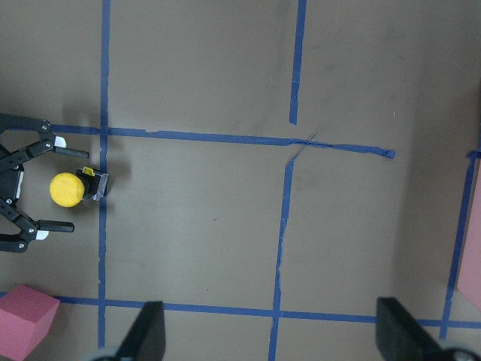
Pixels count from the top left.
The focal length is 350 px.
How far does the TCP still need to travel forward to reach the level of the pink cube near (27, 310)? 10.5 inches.
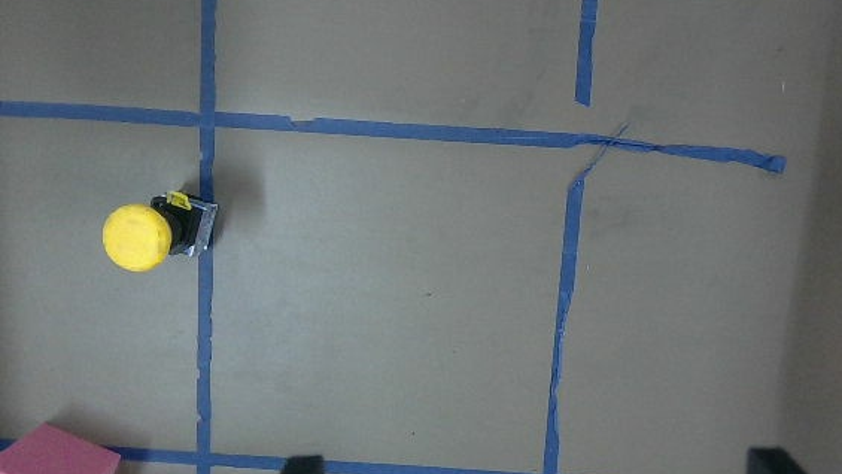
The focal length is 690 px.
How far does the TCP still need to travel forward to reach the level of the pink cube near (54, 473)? 10.5 inches.
